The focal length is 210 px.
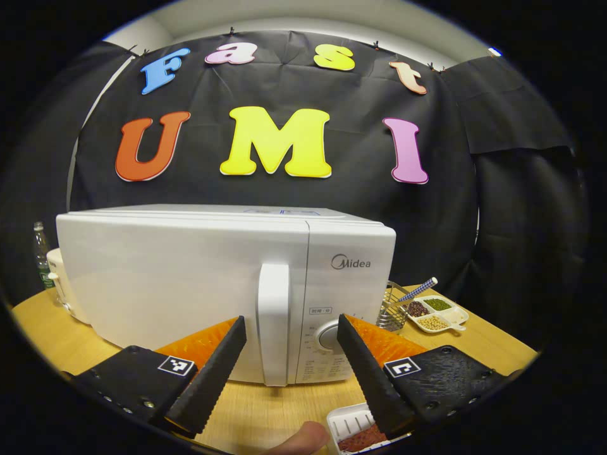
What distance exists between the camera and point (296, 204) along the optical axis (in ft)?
1.882

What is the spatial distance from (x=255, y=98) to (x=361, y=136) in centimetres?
39.4

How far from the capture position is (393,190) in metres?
0.591

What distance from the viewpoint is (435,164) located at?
604mm

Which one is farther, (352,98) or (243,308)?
(352,98)

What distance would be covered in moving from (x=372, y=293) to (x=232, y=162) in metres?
0.558

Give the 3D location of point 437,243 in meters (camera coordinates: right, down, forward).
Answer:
(0.495, 0.066, 0.624)

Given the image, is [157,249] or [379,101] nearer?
[157,249]

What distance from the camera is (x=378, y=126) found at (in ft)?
1.898

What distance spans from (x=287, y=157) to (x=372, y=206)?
308 millimetres

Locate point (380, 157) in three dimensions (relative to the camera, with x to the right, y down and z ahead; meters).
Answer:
(0.248, -0.256, 0.580)

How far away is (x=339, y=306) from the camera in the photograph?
0.492 feet

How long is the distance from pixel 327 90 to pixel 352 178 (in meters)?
0.397

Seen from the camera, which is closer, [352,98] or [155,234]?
[155,234]

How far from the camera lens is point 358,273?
0.146 meters

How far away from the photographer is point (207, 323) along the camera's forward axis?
0.142 metres

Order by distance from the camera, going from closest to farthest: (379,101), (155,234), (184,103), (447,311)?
(155,234)
(447,311)
(184,103)
(379,101)

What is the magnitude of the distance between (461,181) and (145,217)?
944 millimetres

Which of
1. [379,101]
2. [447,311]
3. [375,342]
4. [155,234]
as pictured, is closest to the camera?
[375,342]

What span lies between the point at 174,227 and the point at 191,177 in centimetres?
50.2

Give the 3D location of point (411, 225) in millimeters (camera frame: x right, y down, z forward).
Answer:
(363, -7, 607)

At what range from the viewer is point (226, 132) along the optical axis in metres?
0.541

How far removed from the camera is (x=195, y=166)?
530 millimetres
